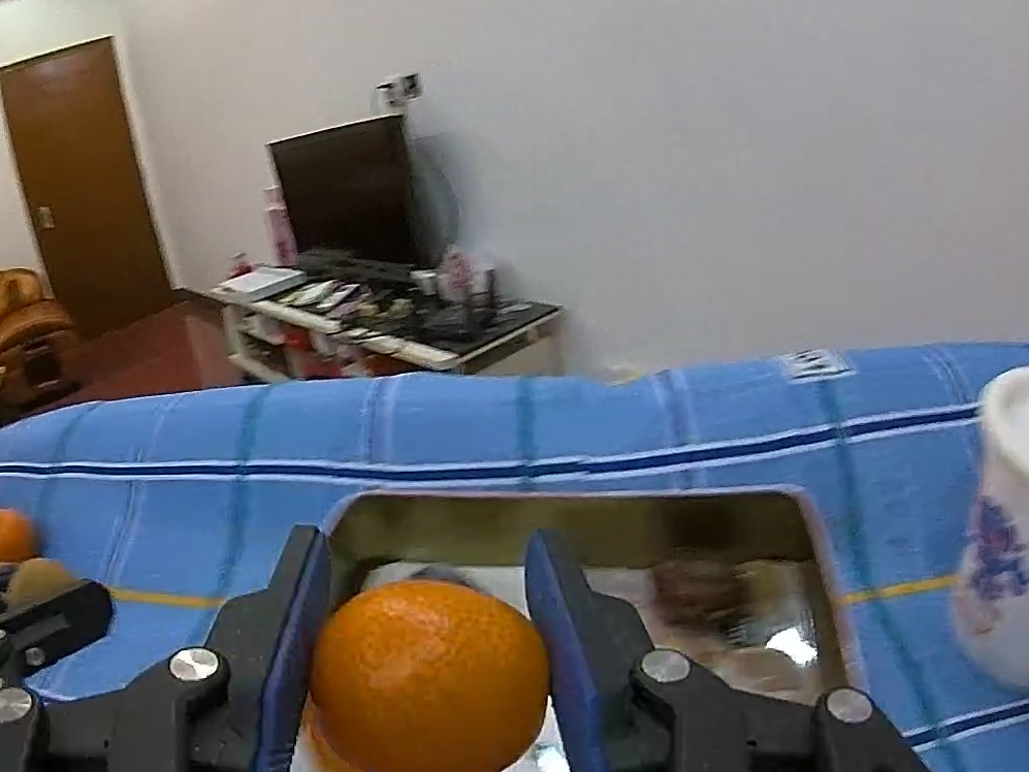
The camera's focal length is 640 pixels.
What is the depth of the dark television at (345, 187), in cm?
202.8
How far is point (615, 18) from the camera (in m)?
1.140
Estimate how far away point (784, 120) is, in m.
0.961
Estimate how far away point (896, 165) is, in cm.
81.5
